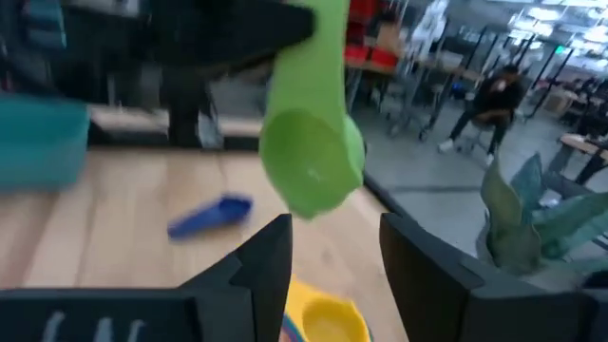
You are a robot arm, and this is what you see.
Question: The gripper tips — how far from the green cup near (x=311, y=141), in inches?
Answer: 2.1 inches

